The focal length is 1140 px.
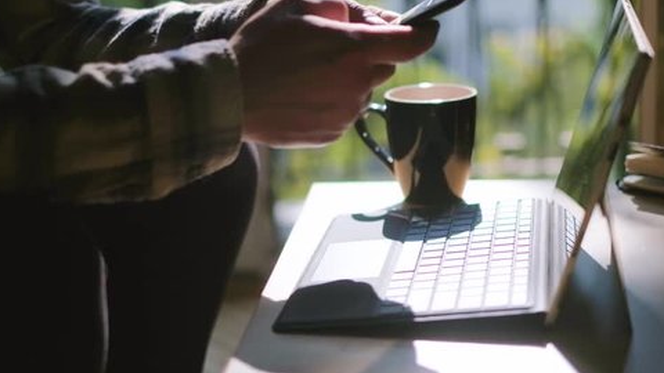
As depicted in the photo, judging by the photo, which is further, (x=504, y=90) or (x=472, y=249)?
(x=504, y=90)

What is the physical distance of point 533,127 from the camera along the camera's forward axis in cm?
191

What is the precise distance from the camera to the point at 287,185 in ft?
6.53

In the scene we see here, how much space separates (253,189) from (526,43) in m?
0.92

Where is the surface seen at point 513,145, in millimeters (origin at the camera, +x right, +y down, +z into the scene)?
(308, -69, 1930)

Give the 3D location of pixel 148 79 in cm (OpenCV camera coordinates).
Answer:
(-12, -7, 76)

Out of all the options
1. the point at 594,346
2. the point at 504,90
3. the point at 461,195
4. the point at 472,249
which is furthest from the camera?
the point at 504,90

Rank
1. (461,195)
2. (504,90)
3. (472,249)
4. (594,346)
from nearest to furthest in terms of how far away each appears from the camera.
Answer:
(594,346), (472,249), (461,195), (504,90)

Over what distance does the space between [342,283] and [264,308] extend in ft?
0.20

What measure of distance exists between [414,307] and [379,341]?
0.04 m

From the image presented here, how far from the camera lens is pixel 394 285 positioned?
2.74ft

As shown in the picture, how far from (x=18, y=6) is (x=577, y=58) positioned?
0.99 metres

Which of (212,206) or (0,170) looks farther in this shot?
(212,206)

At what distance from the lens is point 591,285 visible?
0.85 meters

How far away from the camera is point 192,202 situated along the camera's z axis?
39.8 inches

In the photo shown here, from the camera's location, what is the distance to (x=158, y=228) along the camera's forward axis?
1.00m

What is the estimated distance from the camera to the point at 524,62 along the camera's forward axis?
6.14 ft

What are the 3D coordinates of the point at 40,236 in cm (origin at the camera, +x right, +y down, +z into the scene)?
(-19, 3, 75)

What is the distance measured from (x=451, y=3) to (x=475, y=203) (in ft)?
0.85

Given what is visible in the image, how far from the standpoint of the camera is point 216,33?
3.46ft

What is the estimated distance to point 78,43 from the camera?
1.16m

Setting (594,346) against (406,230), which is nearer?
(594,346)

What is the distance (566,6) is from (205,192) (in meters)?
1.01
